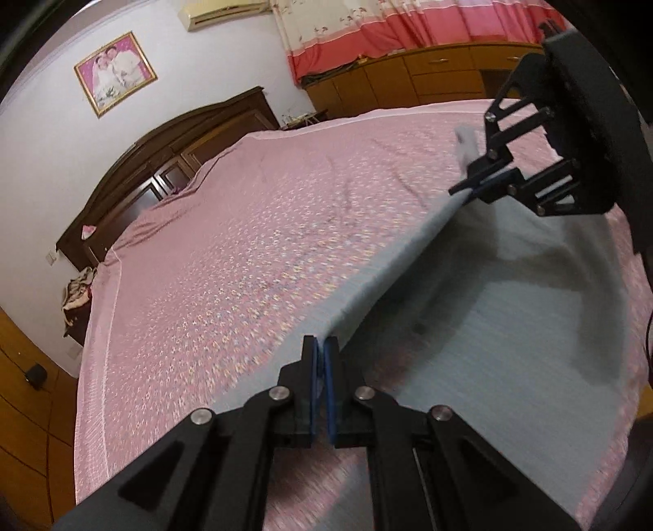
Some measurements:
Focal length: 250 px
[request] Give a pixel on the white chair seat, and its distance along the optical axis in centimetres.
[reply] I can't spot any white chair seat.
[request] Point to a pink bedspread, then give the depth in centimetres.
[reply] (245, 245), 41.6 centimetres
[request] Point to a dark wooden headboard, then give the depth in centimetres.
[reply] (172, 143), 134.4 centimetres
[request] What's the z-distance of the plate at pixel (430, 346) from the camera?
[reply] I'd need a view that shows the plate, and this one doesn't.
